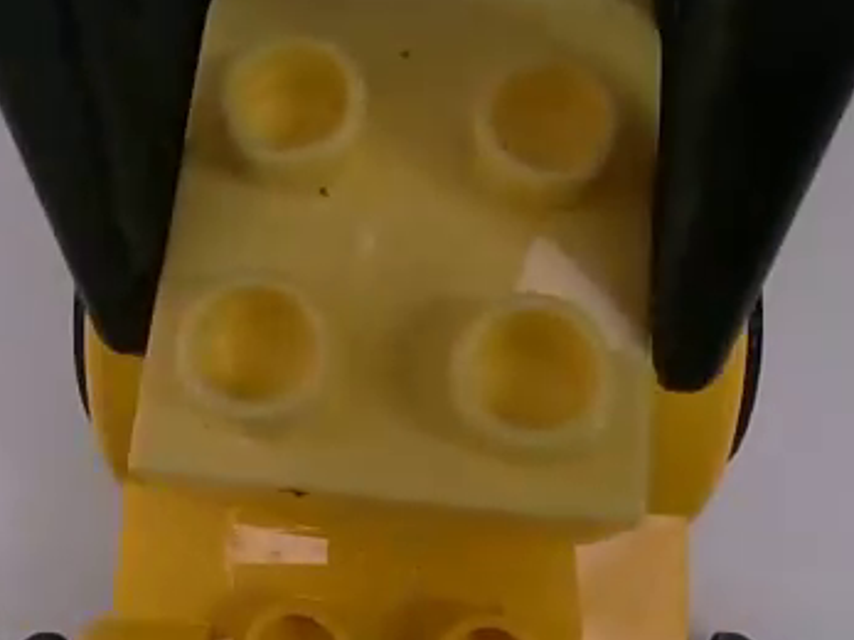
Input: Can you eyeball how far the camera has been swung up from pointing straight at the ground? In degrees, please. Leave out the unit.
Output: 15
